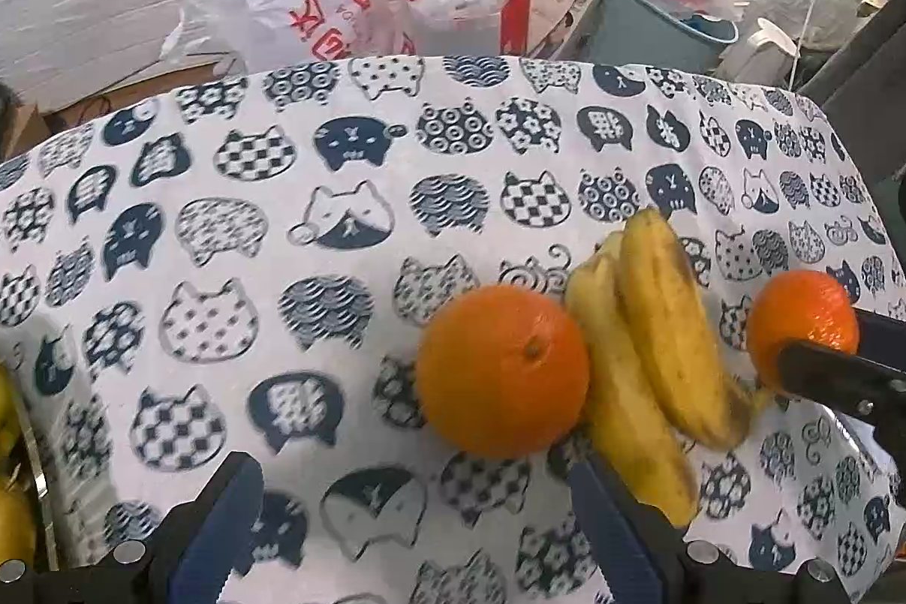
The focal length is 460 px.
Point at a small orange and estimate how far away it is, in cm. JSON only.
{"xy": [502, 356], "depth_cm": 15.1}
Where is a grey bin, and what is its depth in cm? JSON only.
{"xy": [636, 31], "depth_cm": 53.4}
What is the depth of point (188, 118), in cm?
20.7
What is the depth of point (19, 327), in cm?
18.6
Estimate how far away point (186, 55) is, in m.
0.497
